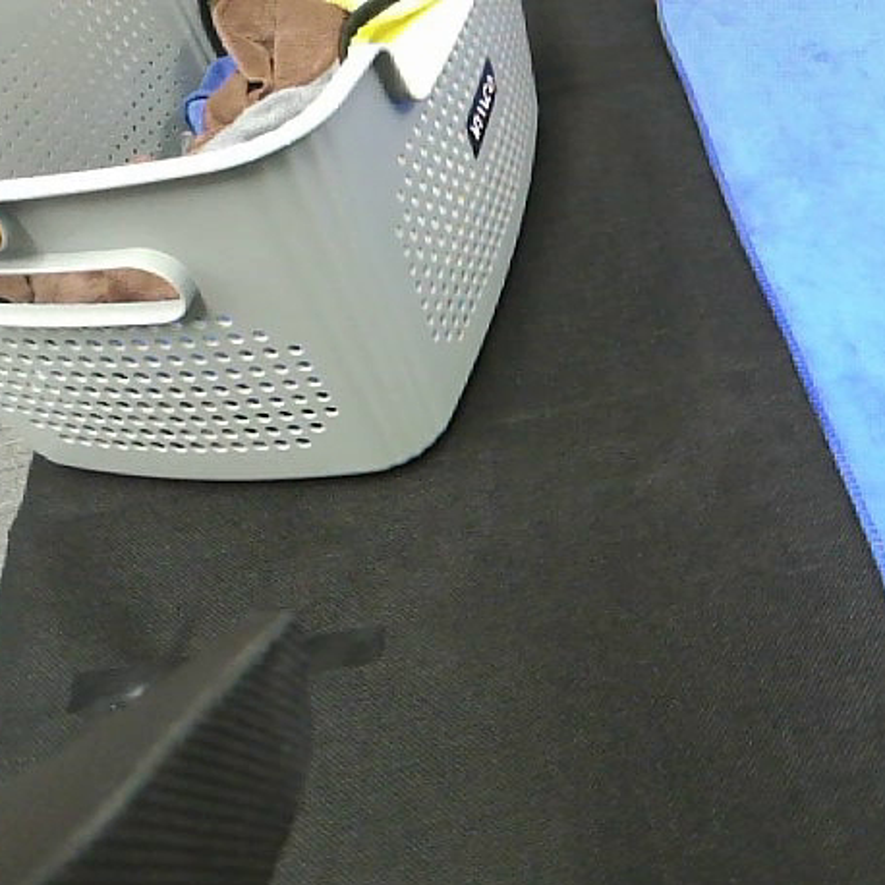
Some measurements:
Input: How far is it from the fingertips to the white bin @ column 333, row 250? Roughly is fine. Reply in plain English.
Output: About 11 inches from the white bin.
